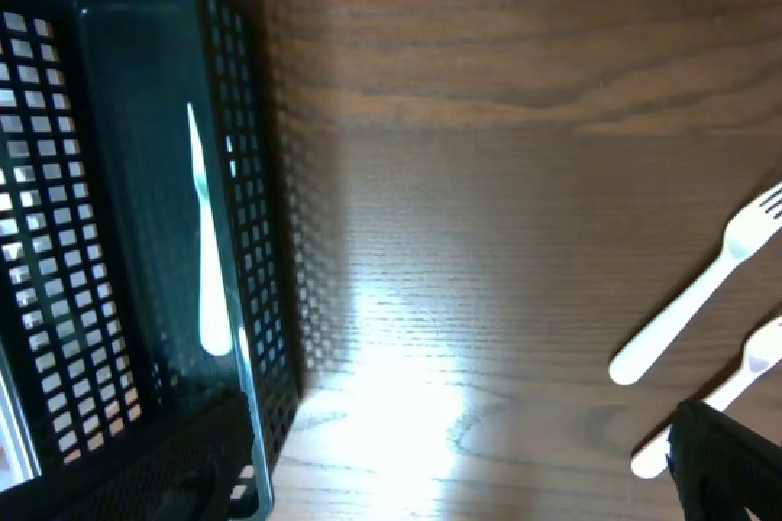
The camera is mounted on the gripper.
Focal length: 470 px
Robot self-check: advance 8 cm in gripper direction; still short of the black basket seen at 274,246? (Y/N)
Y
What side-to-side motion aligns the claw with the black basket seen at 274,246?
Left: 11.1 cm
